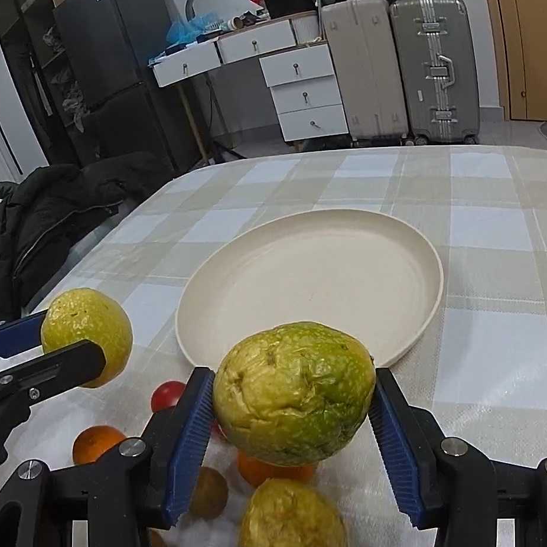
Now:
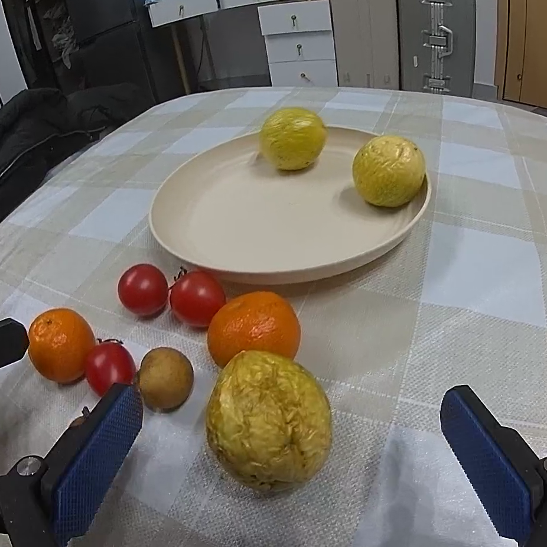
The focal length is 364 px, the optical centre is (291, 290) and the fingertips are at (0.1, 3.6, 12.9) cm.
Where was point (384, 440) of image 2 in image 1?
[398, 540]
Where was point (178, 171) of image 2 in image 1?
[200, 270]
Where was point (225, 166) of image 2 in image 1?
[243, 262]
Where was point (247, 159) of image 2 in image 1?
[263, 253]
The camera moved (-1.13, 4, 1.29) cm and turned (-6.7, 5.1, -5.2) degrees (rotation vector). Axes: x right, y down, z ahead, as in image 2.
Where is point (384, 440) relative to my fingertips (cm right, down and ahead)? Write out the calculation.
Same point in image 1: (398, 540)
Lens distortion: too large to triangulate
Depth by eye ≈ 14.0 cm
Right of the camera ≈ 3.9 cm
Down from the camera ≈ 6.3 cm
Offset = (right, down, depth) - fingertips = (3.9, 6.3, 14.0) - (0.1, 3.6, 12.9) = (3.8, 2.7, 1.1) cm
Between the fingers? no
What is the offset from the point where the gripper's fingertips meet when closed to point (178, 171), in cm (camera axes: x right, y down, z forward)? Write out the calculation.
Same point in image 1: (200, 270)
Lens distortion: too large to triangulate
Depth by eye ≈ 27.4 cm
Right of the camera ≈ -9.2 cm
Down from the camera ≈ -9.7 cm
Offset = (right, down, depth) - fingertips = (-9.2, -9.7, 27.4) - (0.1, 3.6, 12.9) = (-9.3, -13.3, 14.5) cm
Between the fingers? no
